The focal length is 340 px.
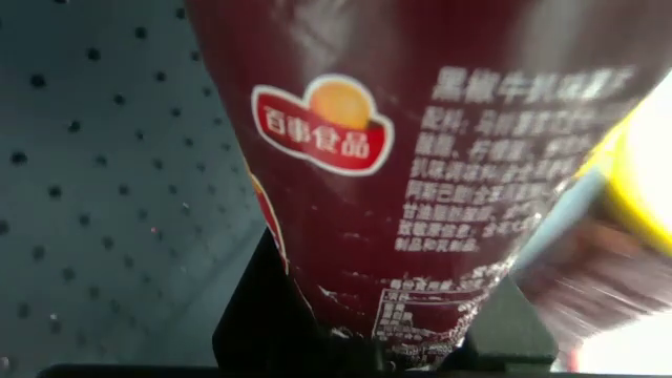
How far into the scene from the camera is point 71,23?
16.0 cm

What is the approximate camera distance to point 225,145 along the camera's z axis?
0.877 feet

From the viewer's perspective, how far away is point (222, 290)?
0.306 m

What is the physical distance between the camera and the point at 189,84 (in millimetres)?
221

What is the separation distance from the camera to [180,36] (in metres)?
0.205

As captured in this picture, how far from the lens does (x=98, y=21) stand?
0.549 feet

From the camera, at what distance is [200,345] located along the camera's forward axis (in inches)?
11.03

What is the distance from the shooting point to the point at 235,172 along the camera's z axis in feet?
0.947
